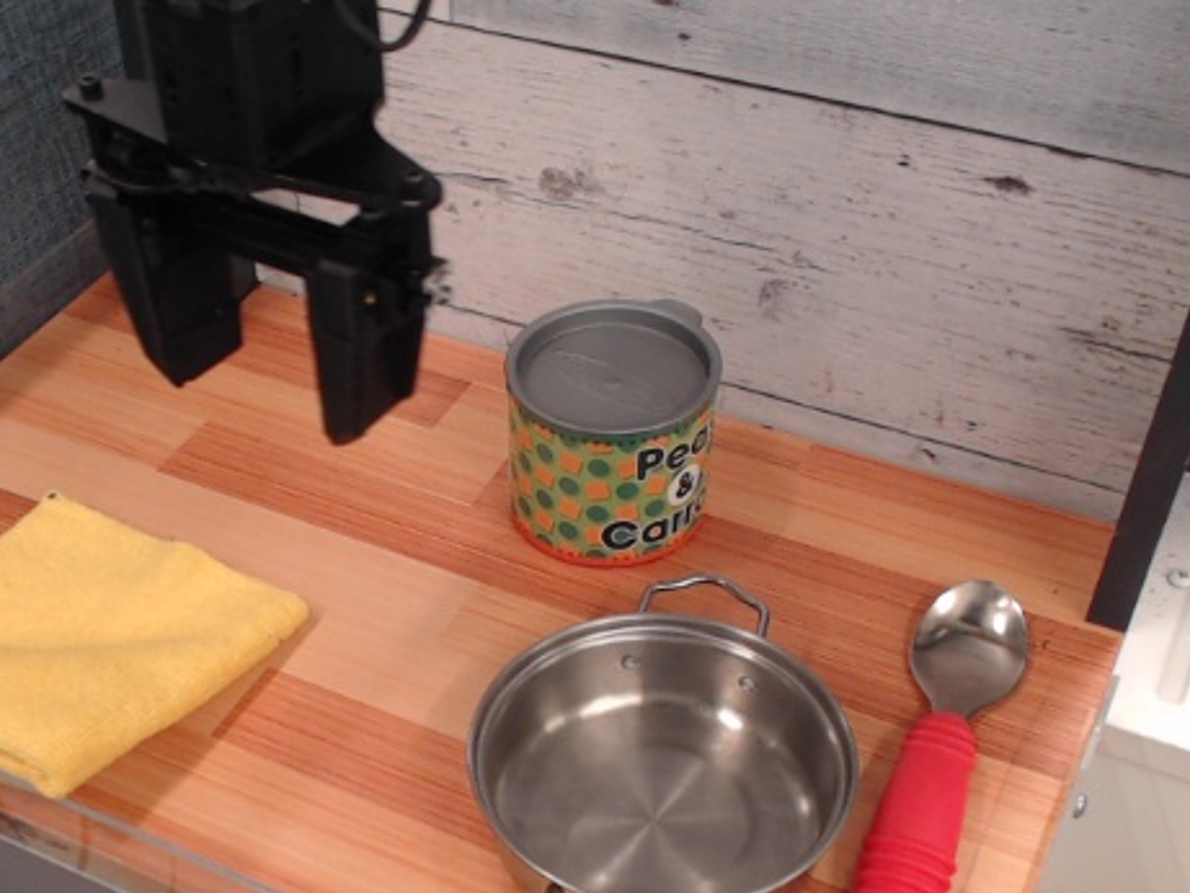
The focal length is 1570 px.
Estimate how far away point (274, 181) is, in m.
0.335
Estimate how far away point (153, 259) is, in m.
0.374
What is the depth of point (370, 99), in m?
0.357
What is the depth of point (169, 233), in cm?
37.5
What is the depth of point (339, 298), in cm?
33.9
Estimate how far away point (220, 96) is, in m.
0.327
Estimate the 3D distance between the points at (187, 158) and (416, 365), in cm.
7.0
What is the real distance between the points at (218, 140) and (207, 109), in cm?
0.7
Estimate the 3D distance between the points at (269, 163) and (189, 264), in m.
0.058
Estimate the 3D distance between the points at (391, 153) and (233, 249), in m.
0.048
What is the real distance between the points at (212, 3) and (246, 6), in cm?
0.7
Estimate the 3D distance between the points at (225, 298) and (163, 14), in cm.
9.1
